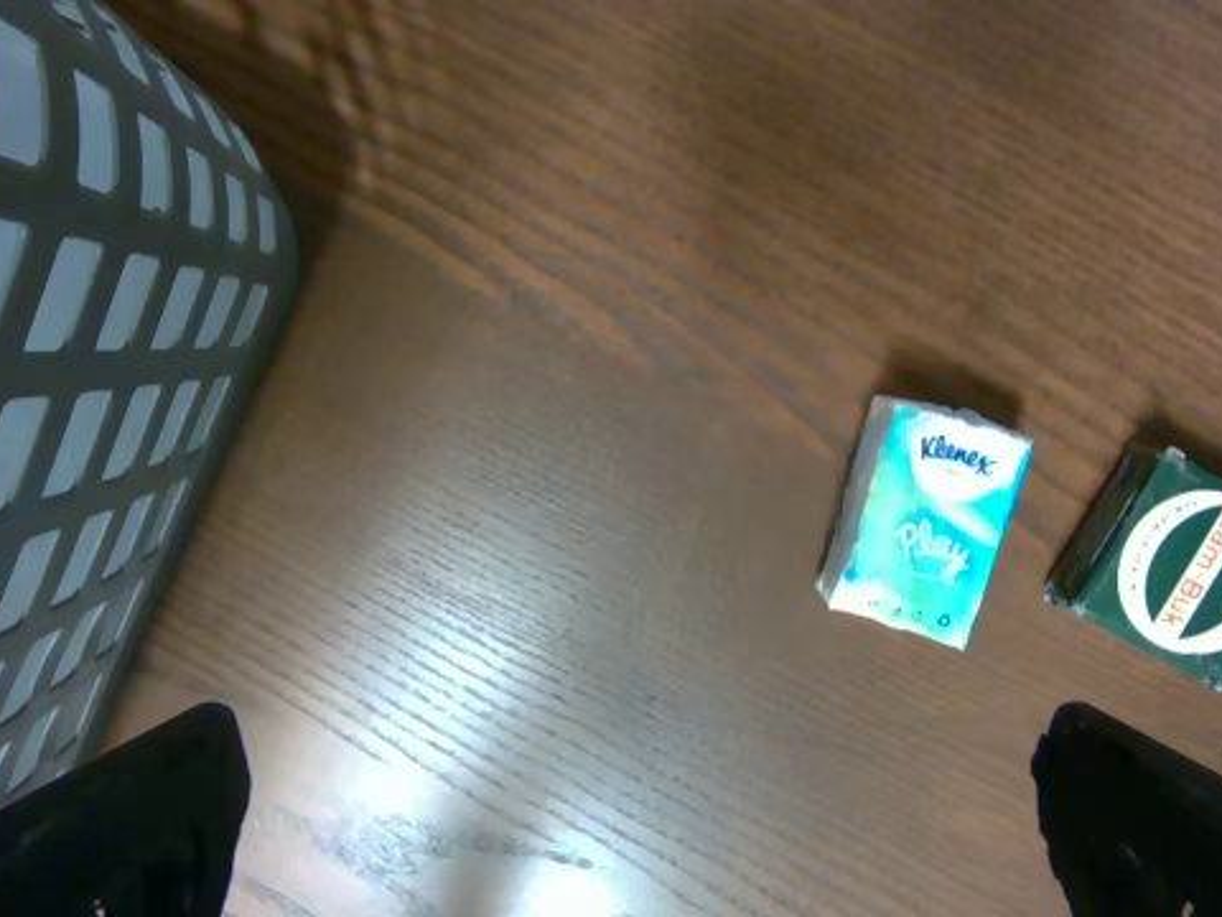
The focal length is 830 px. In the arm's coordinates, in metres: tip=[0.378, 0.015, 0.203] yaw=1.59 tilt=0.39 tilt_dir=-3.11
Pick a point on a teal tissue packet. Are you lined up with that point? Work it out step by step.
Teal tissue packet: pixel (940, 462)
Where the gripper would land: (635, 510)
Offset right in the picture ≈ 0.101 m
Offset up in the picture ≈ 0.021 m
Picture right, in the arm's axes = (cos(yaw), sin(yaw)) = (cos(1.59), sin(1.59)) = (-0.019, 1.000)
Picture up, in the arm's axes = (-sin(yaw), cos(yaw)) = (-1.000, -0.019)
Move = offset right × picture right + offset up × picture up = 0.101 × (-0.019, 1.000) + 0.021 × (-1.000, -0.019) = (-0.023, 0.101) m
New position = tip + move = (0.378, 0.015) + (-0.023, 0.101) = (0.355, 0.116) m
Distance to move = √((-0.023)² + 0.101²) = 0.104 m
Lined up (within 0.02 m)? 0.104 ≥ 0.02, so no
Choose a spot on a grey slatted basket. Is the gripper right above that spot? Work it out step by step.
Grey slatted basket: pixel (57, 250)
Where the gripper would land: (635, 510)
Offset right in the picture ≈ -0.108 m
Offset up in the picture ≈ 0.068 m
Picture right, in the arm's axes = (cos(yaw), sin(yaw)) = (cos(1.59), sin(1.59)) = (-0.019, 1.000)
Picture up, in the arm's axes = (-sin(yaw), cos(yaw)) = (-1.000, -0.019)
Move = offset right × picture right + offset up × picture up = -0.108 × (-0.019, 1.000) + 0.068 × (-1.000, -0.019) = (-0.066, -0.109) m
New position = tip + move = (0.378, 0.015) + (-0.066, -0.109) = (0.312, -0.094) m
Distance to move = √((-0.066)² + (-0.109)²) = 0.127 m
Lined up (within 0.02 m)? 0.127 ≥ 0.02, so no
